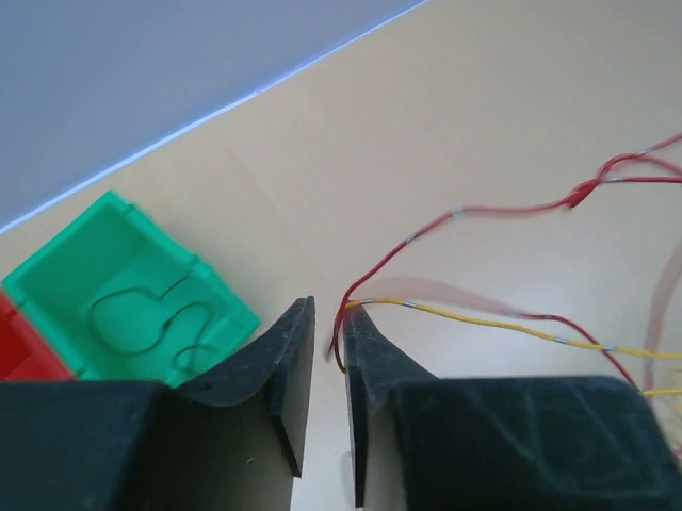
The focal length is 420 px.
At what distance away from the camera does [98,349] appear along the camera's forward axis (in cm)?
38.0

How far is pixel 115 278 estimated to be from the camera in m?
0.42

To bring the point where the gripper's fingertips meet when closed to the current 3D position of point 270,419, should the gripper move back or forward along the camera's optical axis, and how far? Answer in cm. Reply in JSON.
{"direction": "back", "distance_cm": 8.2}

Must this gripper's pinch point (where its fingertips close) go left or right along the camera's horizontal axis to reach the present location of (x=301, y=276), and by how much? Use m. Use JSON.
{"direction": "left", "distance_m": 0.036}

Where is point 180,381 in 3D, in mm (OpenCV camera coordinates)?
(-129, 95, 326)

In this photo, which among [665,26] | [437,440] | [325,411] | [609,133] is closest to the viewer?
[437,440]

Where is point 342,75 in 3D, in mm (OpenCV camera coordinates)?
(-2, -236, 526)

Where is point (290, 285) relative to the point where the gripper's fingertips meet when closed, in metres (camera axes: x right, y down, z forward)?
(-0.046, 0.007, 0.251)

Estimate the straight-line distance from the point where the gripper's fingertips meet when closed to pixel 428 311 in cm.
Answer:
23.8

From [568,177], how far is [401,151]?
0.17m

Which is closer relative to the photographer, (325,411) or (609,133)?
(325,411)

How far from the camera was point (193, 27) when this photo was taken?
43.5cm

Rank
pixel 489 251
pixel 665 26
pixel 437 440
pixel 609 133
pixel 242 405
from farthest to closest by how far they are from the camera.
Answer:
pixel 665 26 > pixel 609 133 > pixel 489 251 > pixel 242 405 > pixel 437 440

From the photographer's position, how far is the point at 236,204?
45.3cm

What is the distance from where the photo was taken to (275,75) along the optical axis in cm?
53.3

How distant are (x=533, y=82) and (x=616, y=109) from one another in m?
0.09

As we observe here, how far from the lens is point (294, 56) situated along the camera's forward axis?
529 millimetres

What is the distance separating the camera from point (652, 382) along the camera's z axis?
32.3cm

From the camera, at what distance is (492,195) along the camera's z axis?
41.8 centimetres

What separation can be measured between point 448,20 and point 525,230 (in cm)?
32.9

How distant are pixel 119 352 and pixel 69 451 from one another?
405 millimetres

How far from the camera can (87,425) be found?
3.2 centimetres

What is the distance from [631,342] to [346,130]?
349 millimetres

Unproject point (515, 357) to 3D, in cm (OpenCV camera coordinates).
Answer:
(14.2, 7.9, 34.5)

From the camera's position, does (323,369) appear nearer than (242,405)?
No

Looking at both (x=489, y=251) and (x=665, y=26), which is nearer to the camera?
(x=489, y=251)
